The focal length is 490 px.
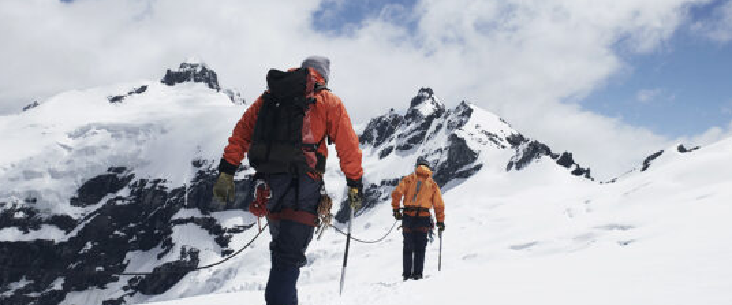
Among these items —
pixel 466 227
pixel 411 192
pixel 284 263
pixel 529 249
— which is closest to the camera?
pixel 284 263

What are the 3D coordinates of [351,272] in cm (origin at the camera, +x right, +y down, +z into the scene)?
(-118, 982, 3986)

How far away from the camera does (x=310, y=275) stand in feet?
206

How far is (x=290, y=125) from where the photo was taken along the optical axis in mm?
4621

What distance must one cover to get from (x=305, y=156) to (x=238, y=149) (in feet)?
2.75

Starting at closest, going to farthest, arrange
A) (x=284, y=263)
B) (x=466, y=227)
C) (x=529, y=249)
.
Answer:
(x=284, y=263), (x=529, y=249), (x=466, y=227)

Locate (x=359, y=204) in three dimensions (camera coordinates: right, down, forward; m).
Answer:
(-0.07, 0.58, 5.45)

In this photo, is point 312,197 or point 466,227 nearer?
point 312,197

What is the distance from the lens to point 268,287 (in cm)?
463

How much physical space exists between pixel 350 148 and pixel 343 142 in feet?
0.39

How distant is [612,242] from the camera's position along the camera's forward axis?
8.88m

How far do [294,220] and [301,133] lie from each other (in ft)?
2.73

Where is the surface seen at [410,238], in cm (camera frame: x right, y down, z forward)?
(89, 173, 980)

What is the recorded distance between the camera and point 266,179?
477 centimetres

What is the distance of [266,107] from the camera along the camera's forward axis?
4723 mm

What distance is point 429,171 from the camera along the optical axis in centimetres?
993

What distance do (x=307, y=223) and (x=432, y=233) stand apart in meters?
6.02

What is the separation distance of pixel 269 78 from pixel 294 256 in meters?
1.72

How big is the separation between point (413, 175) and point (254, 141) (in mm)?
6026

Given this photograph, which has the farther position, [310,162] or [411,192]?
[411,192]

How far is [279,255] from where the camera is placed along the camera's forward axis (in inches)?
182

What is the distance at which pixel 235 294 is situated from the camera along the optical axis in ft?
25.3

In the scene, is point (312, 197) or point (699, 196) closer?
point (312, 197)
